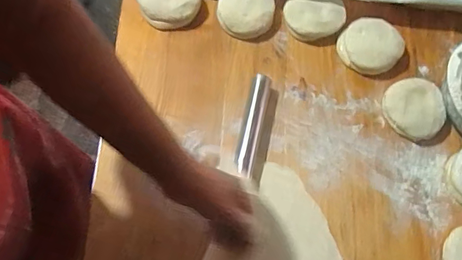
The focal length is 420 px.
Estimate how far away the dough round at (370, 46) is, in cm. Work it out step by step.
Edge pixels: (336, 46), (405, 46)
Real span ≈ 11.4 cm
Span in pixels = 405 − 336 = 69 px
Depth = focal length × real span / span in pixels = 420 × 11.4 / 69 = 69.4 cm
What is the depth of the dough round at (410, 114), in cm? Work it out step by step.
Edge pixels: (415, 77), (415, 142)
Real span ≈ 10.2 cm
Span in pixels = 142 − 77 = 65 px
Depth = focal length × real span / span in pixels = 420 × 10.2 / 65 = 65.9 cm
